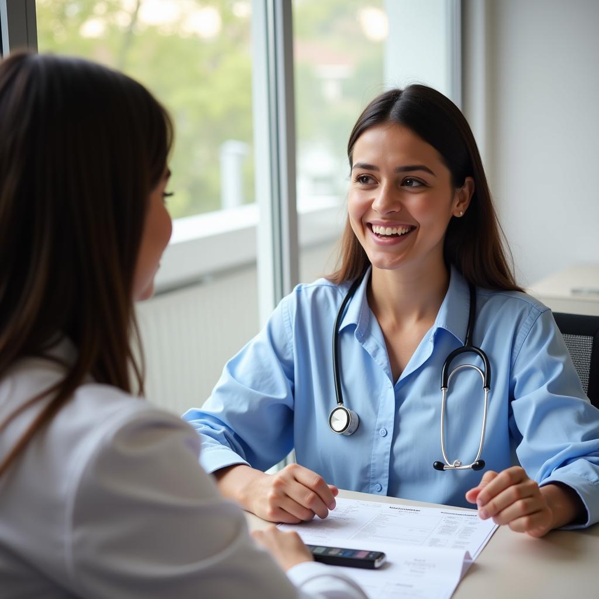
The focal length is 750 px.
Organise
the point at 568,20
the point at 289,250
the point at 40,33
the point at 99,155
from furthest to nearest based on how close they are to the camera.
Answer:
1. the point at 568,20
2. the point at 289,250
3. the point at 40,33
4. the point at 99,155

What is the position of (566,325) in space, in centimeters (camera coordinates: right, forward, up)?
(56, 156, -5)

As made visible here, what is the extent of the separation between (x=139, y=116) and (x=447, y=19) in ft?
9.02

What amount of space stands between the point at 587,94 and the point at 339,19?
3.69 metres

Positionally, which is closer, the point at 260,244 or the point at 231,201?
the point at 260,244

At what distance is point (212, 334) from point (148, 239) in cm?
243

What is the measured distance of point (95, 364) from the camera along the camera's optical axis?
706mm

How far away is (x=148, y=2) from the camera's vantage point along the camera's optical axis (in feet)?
10.5

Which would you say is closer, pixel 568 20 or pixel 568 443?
pixel 568 443

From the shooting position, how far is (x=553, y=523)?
1.11 metres

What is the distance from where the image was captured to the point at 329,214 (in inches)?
188

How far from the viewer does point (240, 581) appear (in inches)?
25.8

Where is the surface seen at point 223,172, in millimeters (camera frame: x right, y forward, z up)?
(-504, 4992, 843)

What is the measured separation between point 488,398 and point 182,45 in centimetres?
377

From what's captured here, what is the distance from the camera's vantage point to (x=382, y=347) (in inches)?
59.1

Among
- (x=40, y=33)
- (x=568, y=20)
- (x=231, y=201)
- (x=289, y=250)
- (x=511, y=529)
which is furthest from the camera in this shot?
(x=231, y=201)

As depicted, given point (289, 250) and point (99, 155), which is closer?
point (99, 155)

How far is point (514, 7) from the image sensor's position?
3123 millimetres

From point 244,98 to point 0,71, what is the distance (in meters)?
4.30

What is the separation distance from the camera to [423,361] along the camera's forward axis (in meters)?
1.45

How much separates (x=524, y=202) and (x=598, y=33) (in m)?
0.72

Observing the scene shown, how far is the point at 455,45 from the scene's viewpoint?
3174mm

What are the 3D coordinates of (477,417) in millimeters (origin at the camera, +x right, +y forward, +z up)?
(333, 1406, -221)
